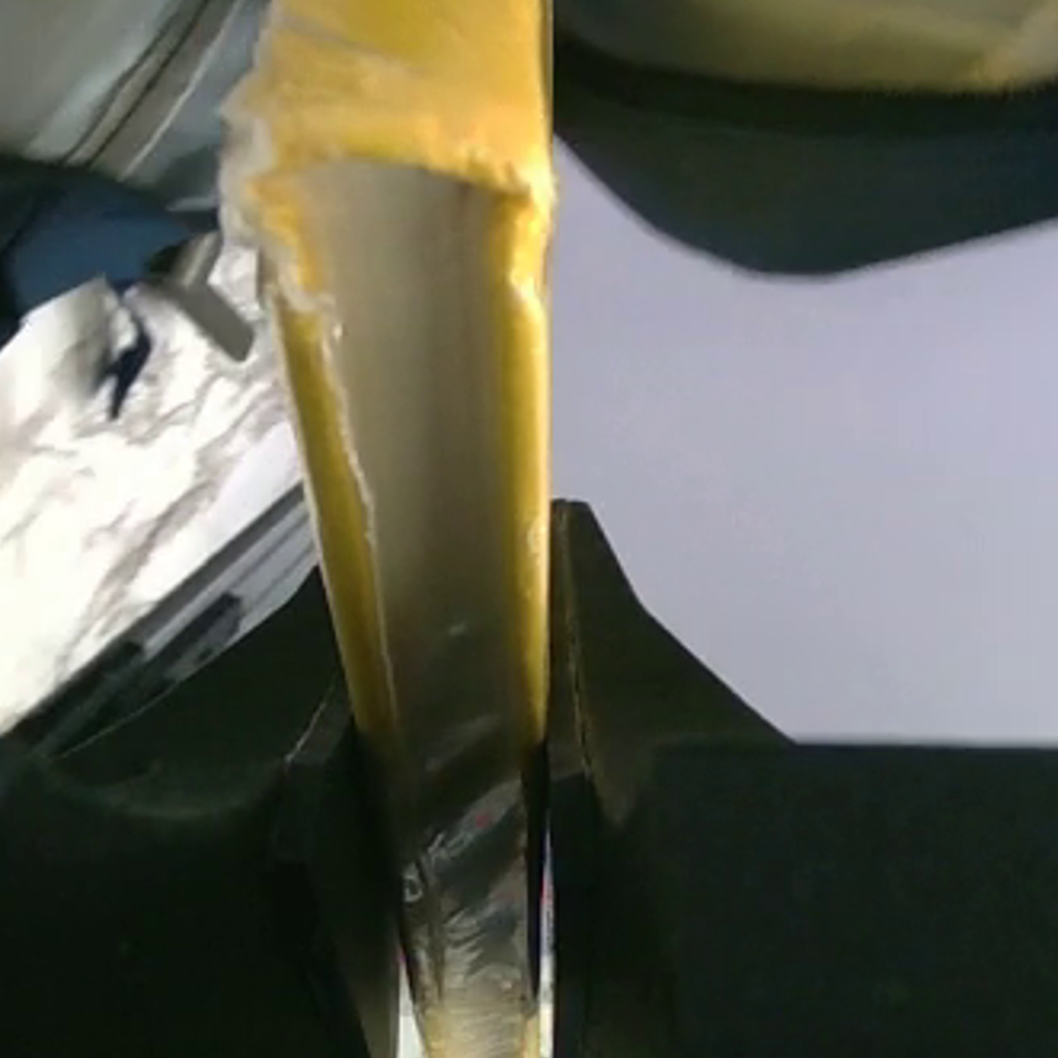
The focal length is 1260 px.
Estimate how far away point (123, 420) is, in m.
0.471
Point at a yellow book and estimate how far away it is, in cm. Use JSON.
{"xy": [388, 126], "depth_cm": 5.0}
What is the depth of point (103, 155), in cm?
26.1
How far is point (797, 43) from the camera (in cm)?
19.8
